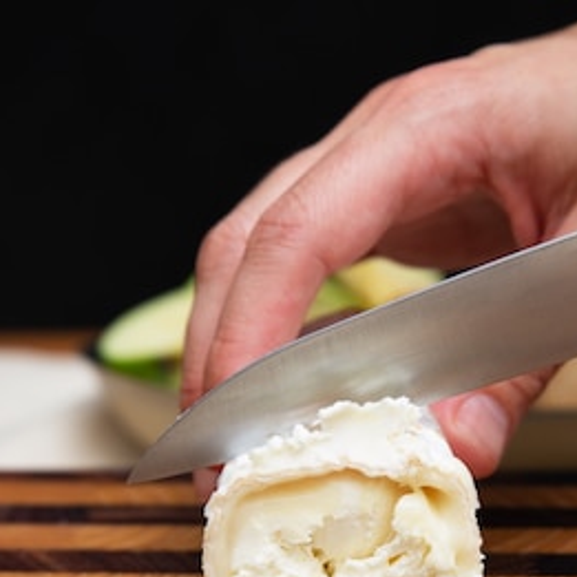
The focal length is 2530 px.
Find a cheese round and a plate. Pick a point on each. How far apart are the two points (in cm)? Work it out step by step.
Cheese round: pixel (348, 529), depth ≈ 54.4 cm
Plate: pixel (540, 429), depth ≈ 65.3 cm
Difference in the image plane ≈ 5.4 cm
Depth difference = 65.3 − 54.4 = 10.9 cm
Straight-line distance = √(difference in the image plane² + depth difference²) = √(5.4² + 10.9²) = 12.2 cm
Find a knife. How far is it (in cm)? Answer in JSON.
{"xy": [513, 315], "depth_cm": 56.0}
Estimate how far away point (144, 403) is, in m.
0.684
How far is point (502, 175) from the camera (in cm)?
59.5
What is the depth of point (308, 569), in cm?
54.8
